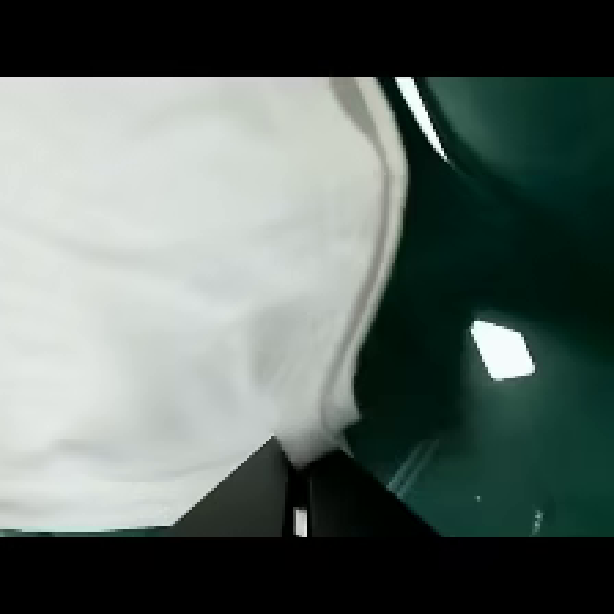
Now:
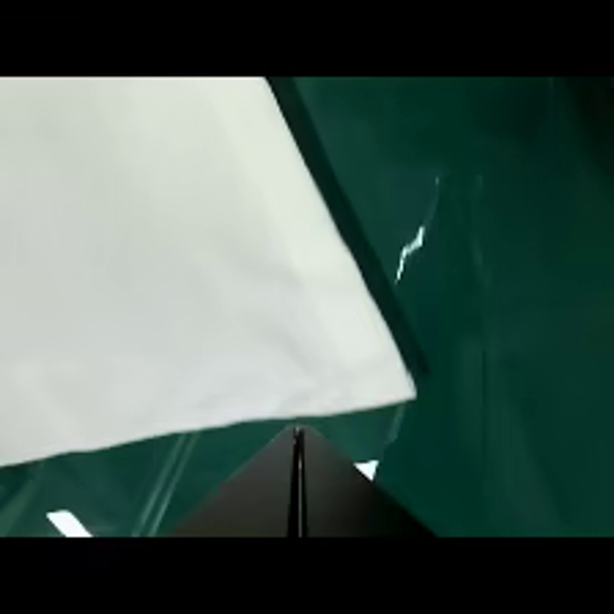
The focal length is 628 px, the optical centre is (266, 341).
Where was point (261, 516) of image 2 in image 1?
on the gripper
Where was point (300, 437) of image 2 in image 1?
on the gripper
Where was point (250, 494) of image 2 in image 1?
on the gripper
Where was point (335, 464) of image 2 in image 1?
on the gripper
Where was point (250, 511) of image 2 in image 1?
on the gripper
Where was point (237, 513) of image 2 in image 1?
on the gripper
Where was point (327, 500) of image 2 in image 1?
on the gripper
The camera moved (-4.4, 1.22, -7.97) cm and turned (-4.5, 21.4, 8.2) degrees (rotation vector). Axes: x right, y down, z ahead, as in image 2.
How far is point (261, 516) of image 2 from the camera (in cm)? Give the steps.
Match in image 1: it moves with the camera, so can't triangulate
Estimated depth ≈ 13.5 cm
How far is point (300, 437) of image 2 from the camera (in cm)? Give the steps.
Match in image 1: it moves with the camera, so can't triangulate
Estimated depth ≈ 18.3 cm
